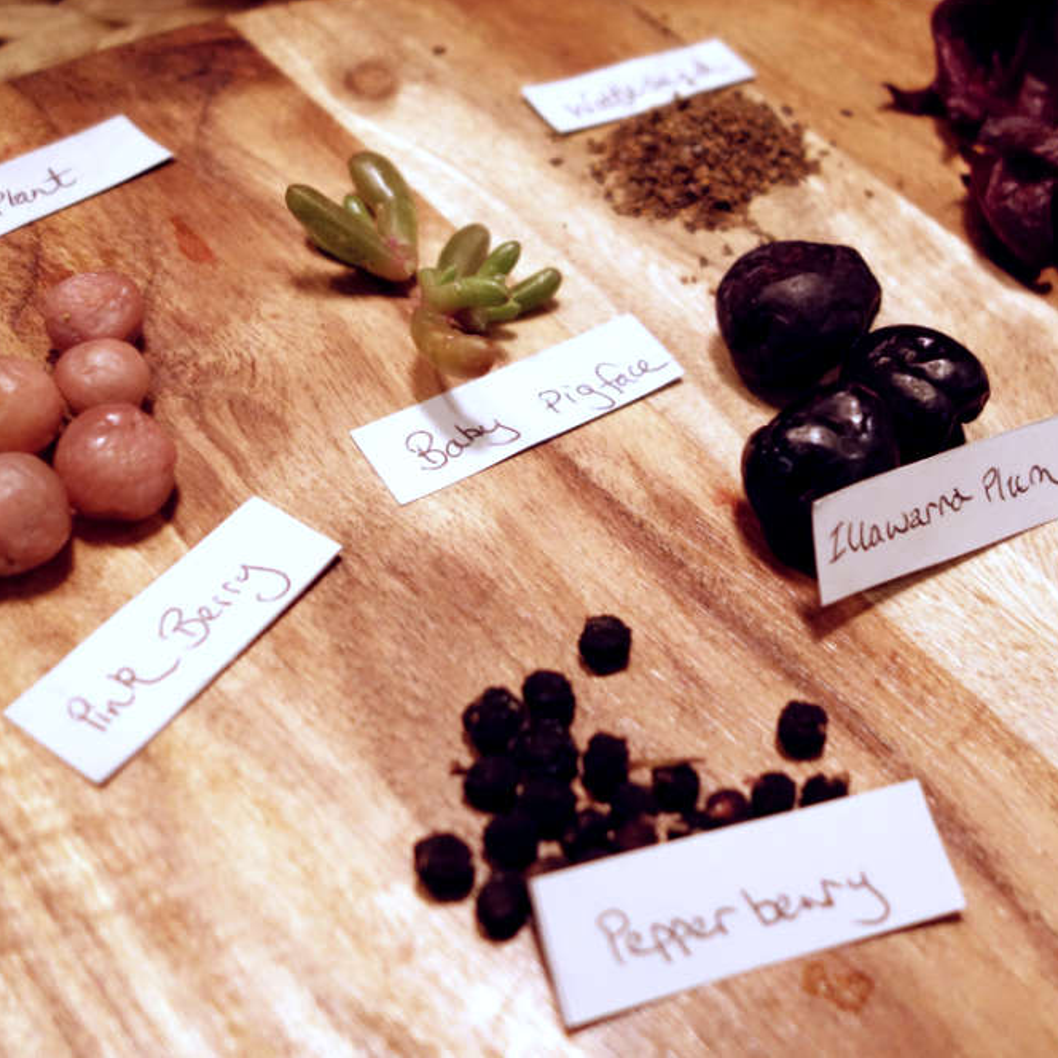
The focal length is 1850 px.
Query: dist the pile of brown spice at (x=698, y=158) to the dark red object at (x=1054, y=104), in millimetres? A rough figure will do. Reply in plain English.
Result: Approximately 55 millimeters.
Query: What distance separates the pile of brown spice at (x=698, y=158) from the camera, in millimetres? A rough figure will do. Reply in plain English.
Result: It's 284 millimeters away.
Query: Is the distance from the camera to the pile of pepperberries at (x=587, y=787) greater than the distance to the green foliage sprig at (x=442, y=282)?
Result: No
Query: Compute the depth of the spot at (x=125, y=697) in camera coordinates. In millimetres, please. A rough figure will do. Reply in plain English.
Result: I'd estimate 209 millimeters.
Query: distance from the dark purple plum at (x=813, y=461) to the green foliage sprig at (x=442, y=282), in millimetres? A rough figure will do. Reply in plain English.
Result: Around 54 millimeters.
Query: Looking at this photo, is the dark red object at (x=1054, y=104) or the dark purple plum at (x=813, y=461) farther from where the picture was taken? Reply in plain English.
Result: Farther: the dark red object
